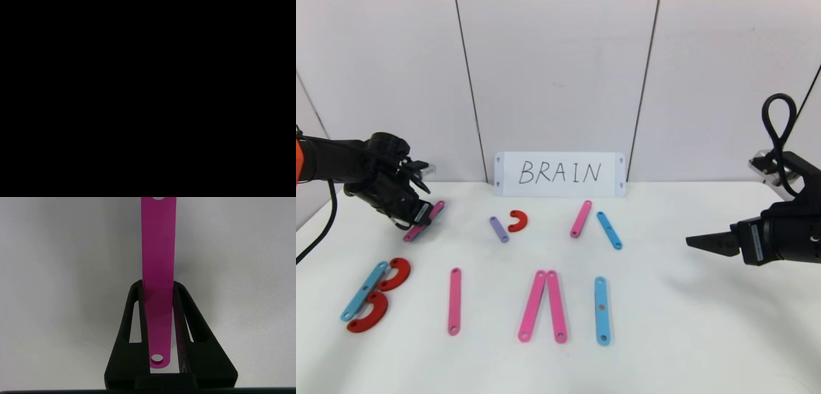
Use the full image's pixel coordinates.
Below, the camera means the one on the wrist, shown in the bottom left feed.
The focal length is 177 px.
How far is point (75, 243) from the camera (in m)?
0.137
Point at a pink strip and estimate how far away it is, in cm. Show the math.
Position in the image: (158, 251)
Opposite edges: (143, 282), (173, 282)
Span in pixels = 173 − 143 = 30 px
Actual span ≈ 1.9 cm
Depth = focal length × actual span / span in pixels = 177 × 1.9 / 30 = 11.2 cm
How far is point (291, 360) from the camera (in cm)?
14.3
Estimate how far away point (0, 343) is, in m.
0.167
